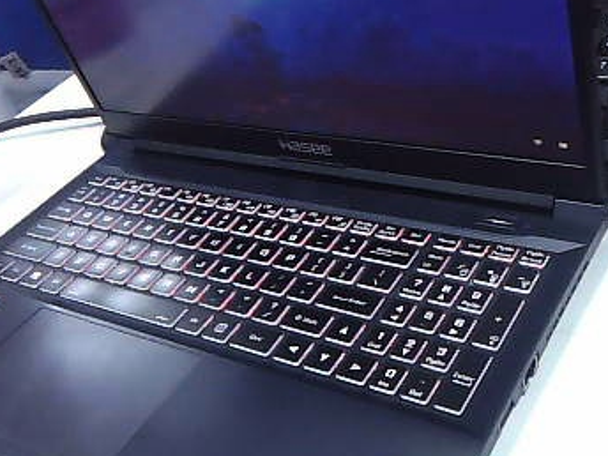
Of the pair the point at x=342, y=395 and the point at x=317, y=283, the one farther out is the point at x=317, y=283.
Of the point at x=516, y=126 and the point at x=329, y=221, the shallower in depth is the point at x=516, y=126.
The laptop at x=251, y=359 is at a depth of 38.4 cm.
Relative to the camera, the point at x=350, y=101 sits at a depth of 43.3 cm.
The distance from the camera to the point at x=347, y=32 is 40.1 cm.
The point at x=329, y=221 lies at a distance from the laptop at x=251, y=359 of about 10.4 cm.
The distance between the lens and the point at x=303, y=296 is 41.0 cm.
